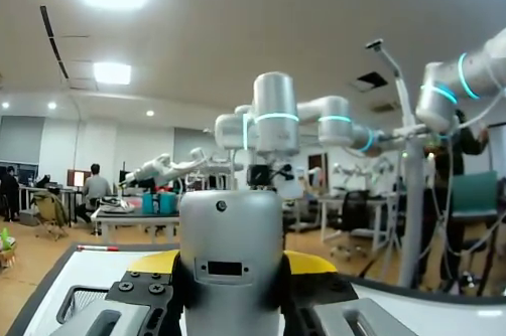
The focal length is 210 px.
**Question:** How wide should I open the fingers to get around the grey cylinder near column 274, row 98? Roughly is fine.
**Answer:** approximately 9 centimeters

